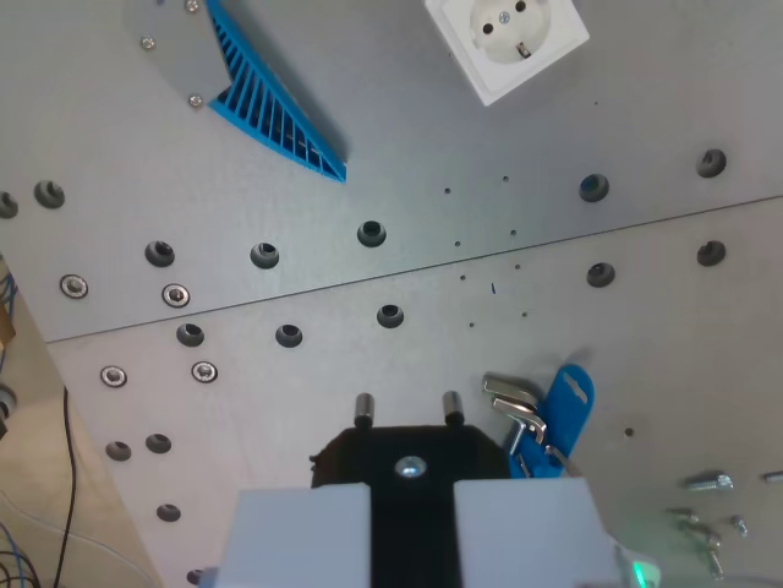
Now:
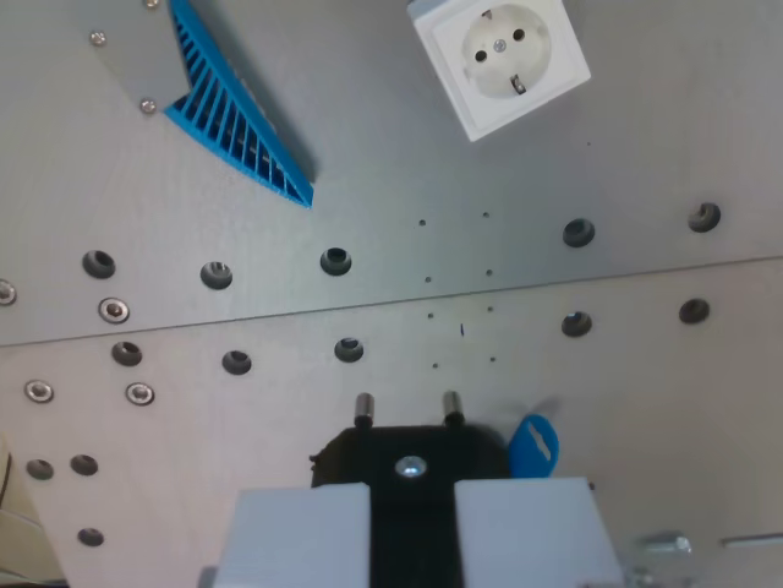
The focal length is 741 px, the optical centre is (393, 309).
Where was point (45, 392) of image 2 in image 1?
[119, 377]
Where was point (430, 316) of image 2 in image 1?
[462, 278]
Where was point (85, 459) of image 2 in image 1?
[158, 439]
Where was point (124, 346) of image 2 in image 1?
[187, 328]
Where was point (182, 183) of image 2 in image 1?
[229, 172]
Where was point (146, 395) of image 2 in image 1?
[210, 372]
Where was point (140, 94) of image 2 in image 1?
[187, 91]
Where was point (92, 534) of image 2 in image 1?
[169, 511]
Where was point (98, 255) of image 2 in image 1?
[158, 245]
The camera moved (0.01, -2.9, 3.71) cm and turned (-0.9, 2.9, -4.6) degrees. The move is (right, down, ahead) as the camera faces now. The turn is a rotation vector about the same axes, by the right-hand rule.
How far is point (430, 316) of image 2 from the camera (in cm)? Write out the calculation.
Same point in image 1: (462, 278)
Lens distortion: small
Corrected for the turn = (462, 278) rotated by (0.9, -2.9, 4.6) degrees = (427, 271)
Disparity in y = 271 - 316 = -45 px
Pixels from centre = 271 - 309 = -38 px
Depth = (focal length * move down - pixels from centre * move ahead) / disparity = (741 * (-2.9) - (-38) * 3.71) / (-45) = (-2148.9 - (-140.98)) / (-45) = -2007.92 / (-45) = 44.6 cm
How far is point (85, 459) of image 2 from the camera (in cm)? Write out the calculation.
Same point in image 1: (158, 439)
Lens distortion: small
Corrected for the turn = (158, 439) rotated by (0.9, -2.9, 4.6) degrees = (107, 408)
Disparity in y = 408 - 459 = -51 px
Pixels from centre = 408 - 309 = 99 px
Depth = (focal length * move down - pixels from centre * move ahead) / disparity = (741 * (-2.9) - 99 * 3.71) / (-51) = (-2148.9 - 367.29) / (-51) = -2516.19 / (-51) = 49.3 cm
